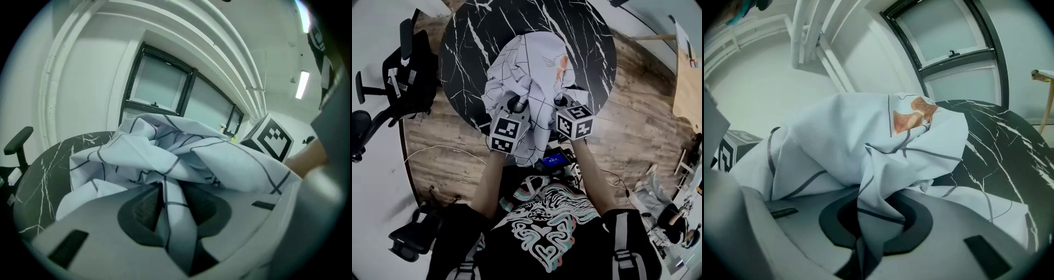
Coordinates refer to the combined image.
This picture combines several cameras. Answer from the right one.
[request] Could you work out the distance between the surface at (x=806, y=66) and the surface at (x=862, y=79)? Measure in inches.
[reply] 38.3
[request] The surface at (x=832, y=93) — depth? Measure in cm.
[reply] 122.1
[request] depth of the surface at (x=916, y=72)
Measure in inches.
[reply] 31.6
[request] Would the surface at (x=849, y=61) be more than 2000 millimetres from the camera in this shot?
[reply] no
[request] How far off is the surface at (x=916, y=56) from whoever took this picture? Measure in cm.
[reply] 71.1
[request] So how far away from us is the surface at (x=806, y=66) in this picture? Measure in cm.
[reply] 89.6
